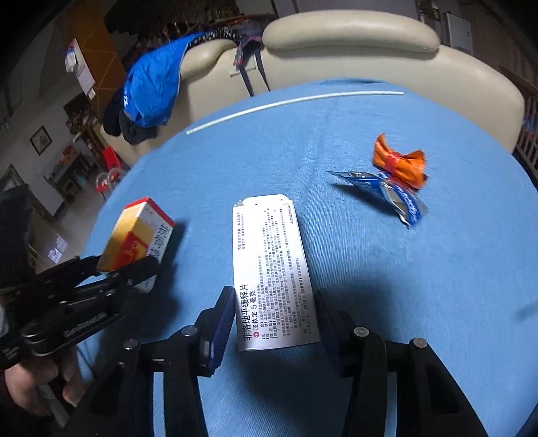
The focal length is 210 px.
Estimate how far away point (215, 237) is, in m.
0.206
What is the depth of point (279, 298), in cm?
11.2
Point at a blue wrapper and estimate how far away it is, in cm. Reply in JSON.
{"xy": [393, 194], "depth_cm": 14.2}
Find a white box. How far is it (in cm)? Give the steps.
Location: (272, 272)
Endpoints: (233, 275), (307, 268)
Size in pixels = √((307 − 233)² + (275 − 268)²) = 74 px
Physical size ≈ 4.4 cm
Distance = focal length × physical size / size in pixels = 210 × 4.4 / 74 = 12.5 cm
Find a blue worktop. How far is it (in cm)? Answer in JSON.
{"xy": [387, 268], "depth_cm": 14.2}
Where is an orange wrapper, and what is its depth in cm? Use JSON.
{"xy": [400, 161], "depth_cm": 16.7}
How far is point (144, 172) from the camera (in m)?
0.375
